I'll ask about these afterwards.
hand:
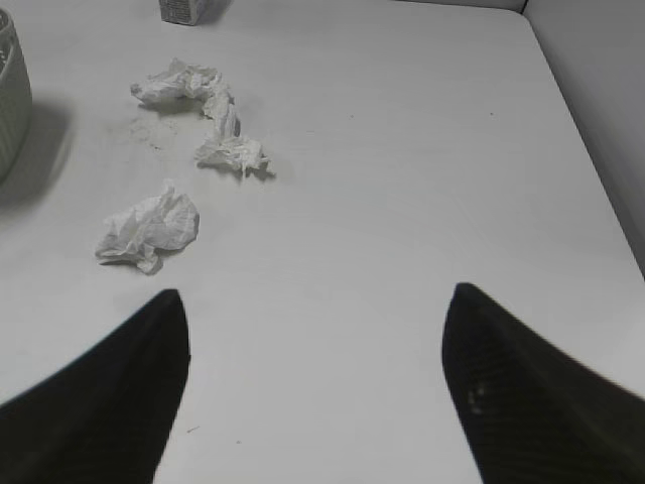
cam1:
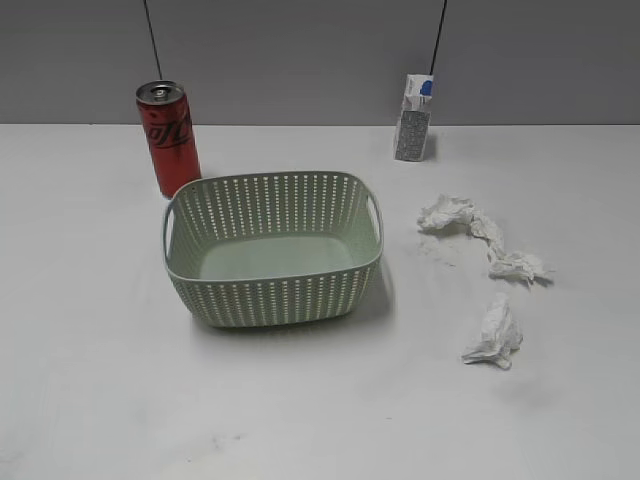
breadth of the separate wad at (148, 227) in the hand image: 44 mm
